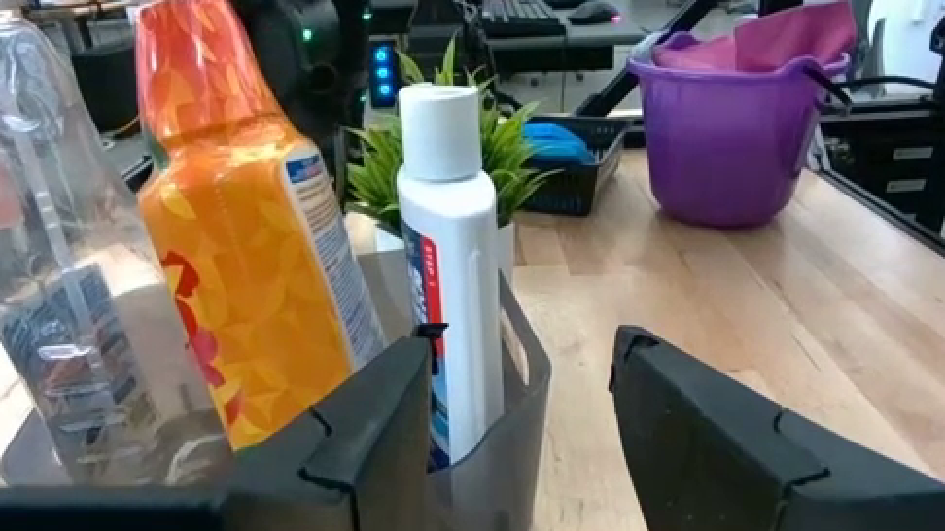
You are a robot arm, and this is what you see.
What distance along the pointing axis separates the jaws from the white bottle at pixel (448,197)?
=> 9.9 cm
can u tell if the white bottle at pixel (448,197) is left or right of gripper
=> Left
